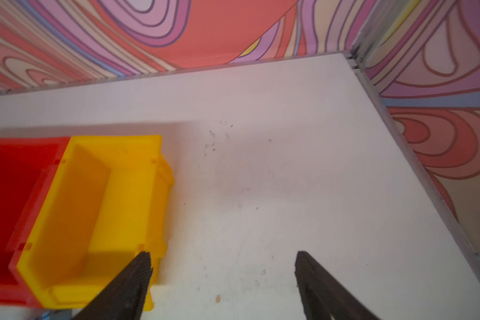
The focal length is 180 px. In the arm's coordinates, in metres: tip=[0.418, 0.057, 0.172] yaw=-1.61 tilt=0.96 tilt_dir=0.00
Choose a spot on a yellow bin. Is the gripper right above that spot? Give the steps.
Yellow bin: pixel (100, 221)
Going straight down, the gripper lands at: (226, 261)
Gap right in the image ≈ -0.180 m
Gap up in the image ≈ 0.048 m
Image right, in the arm's axes = (cos(yaw), sin(yaw)) = (cos(-1.61), sin(-1.61)) = (-0.039, -0.999)
Image up, in the arm's axes = (-sin(yaw), cos(yaw)) = (0.999, -0.039)
Move = gap right × image right + gap up × image up = -0.180 × (-0.039, -0.999) + 0.048 × (0.999, -0.039) = (0.055, 0.178) m
Goal = tip + move = (0.418, 0.057) + (0.055, 0.178) = (0.473, 0.235) m
Length of the move = √(0.055² + 0.178²) = 0.186 m
Lined up (within 0.02 m)? 0.186 ≥ 0.02, so no
